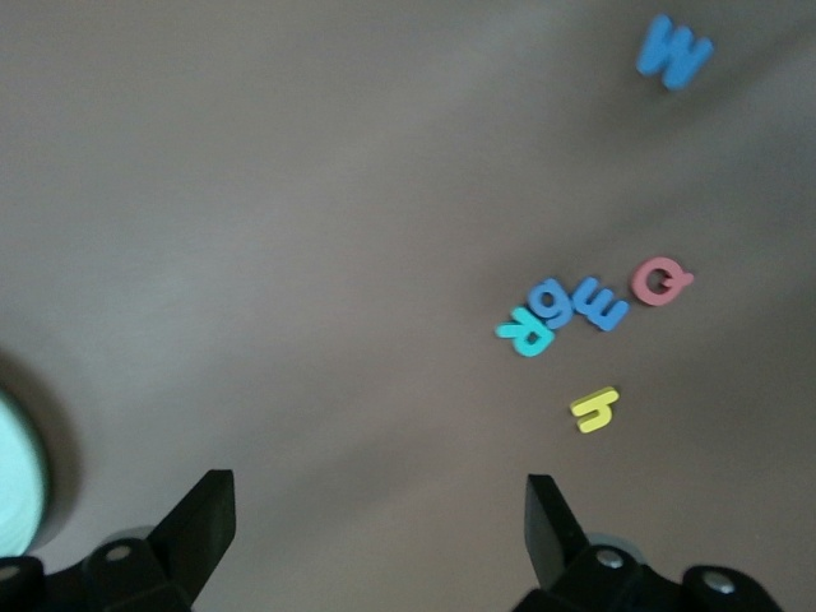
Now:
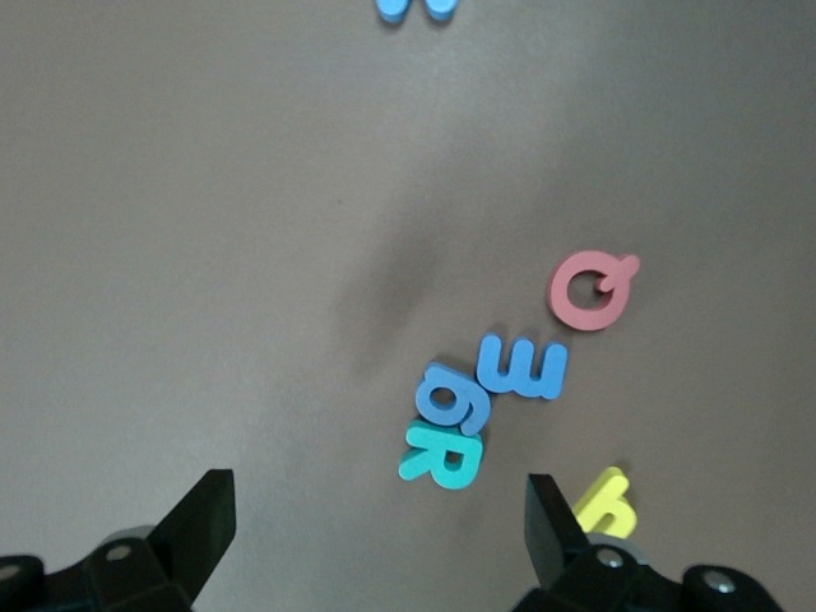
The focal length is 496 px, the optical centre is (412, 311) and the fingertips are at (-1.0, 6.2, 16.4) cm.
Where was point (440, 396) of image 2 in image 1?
[546, 297]
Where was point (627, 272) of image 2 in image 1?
[684, 281]
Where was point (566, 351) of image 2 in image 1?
[628, 308]
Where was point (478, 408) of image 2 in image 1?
[563, 315]
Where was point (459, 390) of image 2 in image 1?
[559, 300]
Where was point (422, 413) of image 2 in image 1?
[530, 302]
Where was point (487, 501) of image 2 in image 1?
[535, 372]
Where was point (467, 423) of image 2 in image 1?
[552, 321]
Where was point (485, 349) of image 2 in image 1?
[585, 284]
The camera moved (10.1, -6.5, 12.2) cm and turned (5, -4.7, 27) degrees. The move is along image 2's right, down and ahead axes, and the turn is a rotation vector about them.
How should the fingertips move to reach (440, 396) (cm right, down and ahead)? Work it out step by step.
Same point in image 1: (546, 297)
Lens distortion: small
With the camera's turn undone = (546, 297) rotated by (-5, 4.7, -27) degrees = (577, 269)
Parallax in x = 577 - 440 = 137 px
Pixels from centre = 577 - 412 = 165 px
Depth = (focal length * move right - pixels from centre * move ahead) / parallax = (496 * 10.1 - 165 * 12.2) / 137 = (5009.6 - 2013) / 137 = 2996.6 / 137 = 21.9 cm
Right of the camera = (x - centre x) * depth / focal length = (440 - 412) * 21.9 / 496 = 1.2 cm
Down from the camera = (y - centre y) * depth / focal length = (396 - 311) * 21.9 / 496 = 3.8 cm
Offset = (right, down, depth) - fingertips = (1.2, 3.8, 21.9) - (-1.0, 6.2, 16.4) = (2.2, -2.4, 5.5) cm
Between the fingers? no
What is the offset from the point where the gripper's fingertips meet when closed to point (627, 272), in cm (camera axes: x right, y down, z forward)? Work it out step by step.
Same point in image 1: (684, 281)
Lens distortion: small
With the camera's turn undone = (684, 281) rotated by (-5, 4.7, -27) degrees = (699, 188)
Parallax in y = 188 - 272 = -84 px
Pixels from centre = 188 - 311 = -123 px
Depth = (focal length * move down - pixels from centre * move ahead) / parallax = (496 * (-6.5) - (-123) * 12.2) / (-84) = (-3224 - (-1500.6)) / (-84) = -1723.4 / (-84) = 20.5 cm
Right of the camera = (x - centre x) * depth / focal length = (627 - 412) * 20.5 / 496 = 8.9 cm
Down from the camera = (y - centre y) * depth / focal length = (272 - 311) * 20.5 / 496 = -1.6 cm
Offset = (right, down, depth) - fingertips = (8.9, -1.6, 20.5) - (-1.0, 6.2, 16.4) = (9.9, -7.8, 4.1) cm
Between the fingers? no
